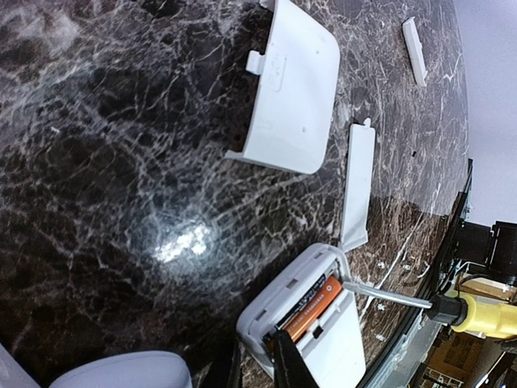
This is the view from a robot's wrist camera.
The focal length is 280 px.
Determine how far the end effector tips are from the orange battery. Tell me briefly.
Something like 1.7 cm.

